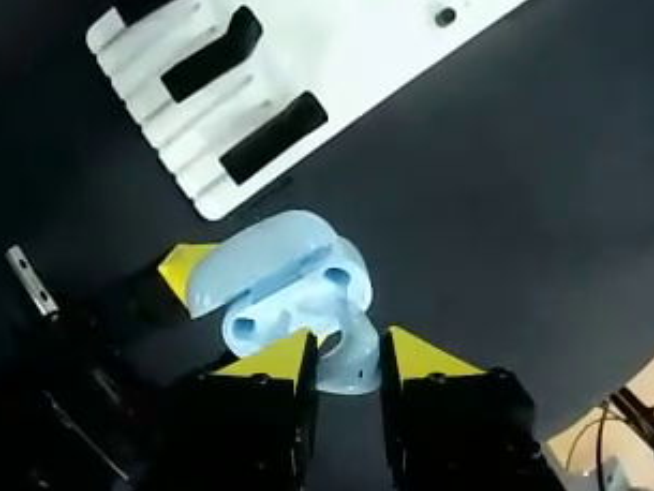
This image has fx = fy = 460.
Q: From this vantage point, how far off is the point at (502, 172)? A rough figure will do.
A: About 29 centimeters
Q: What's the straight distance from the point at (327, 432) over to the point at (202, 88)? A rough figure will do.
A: About 27 centimeters
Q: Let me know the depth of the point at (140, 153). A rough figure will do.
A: About 28 centimeters
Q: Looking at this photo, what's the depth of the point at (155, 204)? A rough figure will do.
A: About 29 centimeters
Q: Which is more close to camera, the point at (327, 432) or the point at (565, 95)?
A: The point at (565, 95)
